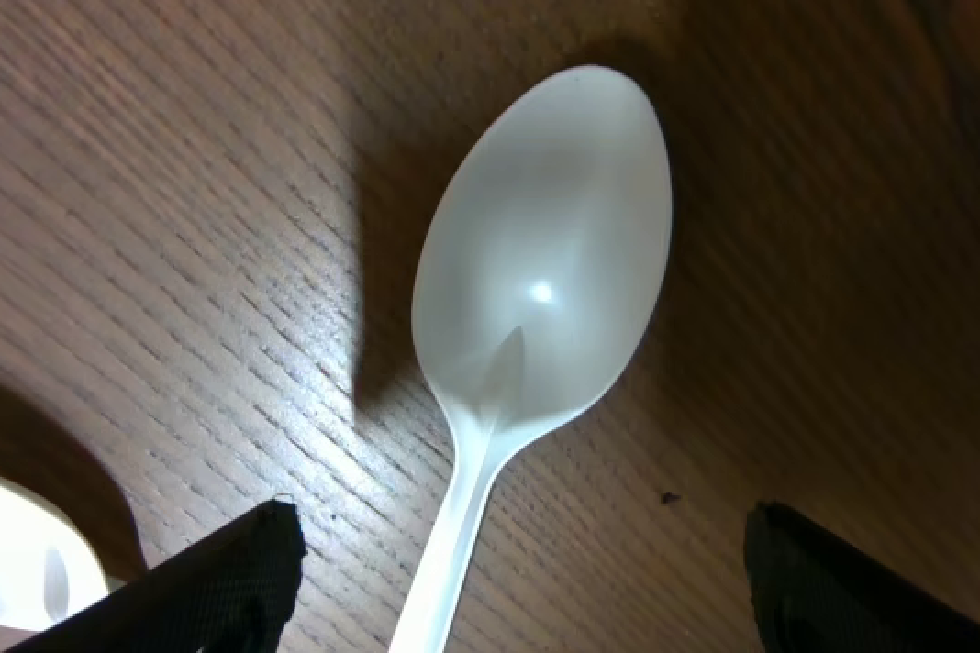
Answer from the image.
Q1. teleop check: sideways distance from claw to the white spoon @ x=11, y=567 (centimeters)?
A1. 9.9 cm left

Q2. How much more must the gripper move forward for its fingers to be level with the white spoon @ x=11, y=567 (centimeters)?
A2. 1.3 cm

